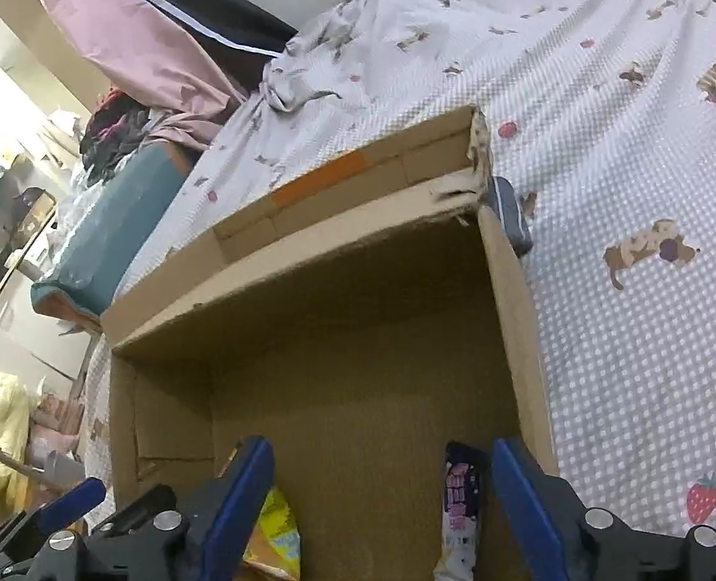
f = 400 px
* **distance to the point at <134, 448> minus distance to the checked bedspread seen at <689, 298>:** 6.5 cm
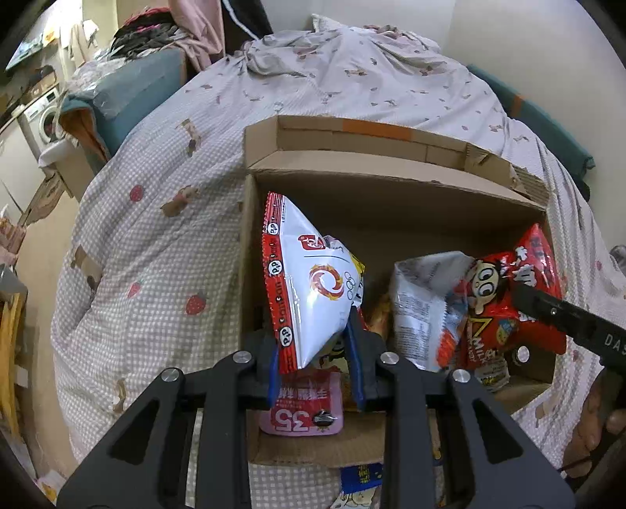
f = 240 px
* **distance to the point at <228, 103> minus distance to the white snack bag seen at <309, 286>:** 35.1 cm
